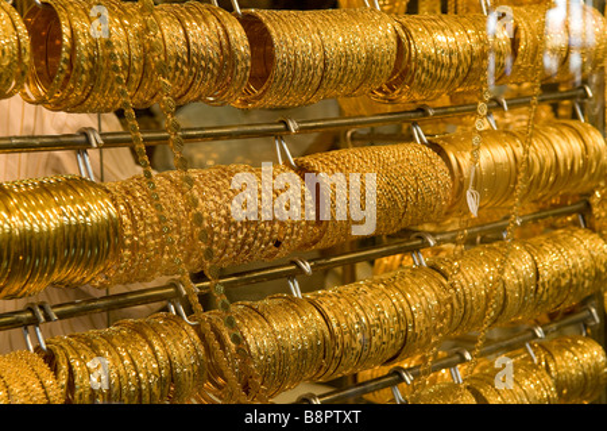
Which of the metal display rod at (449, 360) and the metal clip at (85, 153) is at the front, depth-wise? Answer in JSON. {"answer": "metal clip"}
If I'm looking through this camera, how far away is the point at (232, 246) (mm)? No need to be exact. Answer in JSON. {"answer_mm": 840}
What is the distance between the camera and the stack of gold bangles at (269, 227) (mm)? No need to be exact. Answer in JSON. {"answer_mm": 856}
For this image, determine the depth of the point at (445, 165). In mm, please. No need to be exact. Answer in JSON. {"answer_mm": 966}
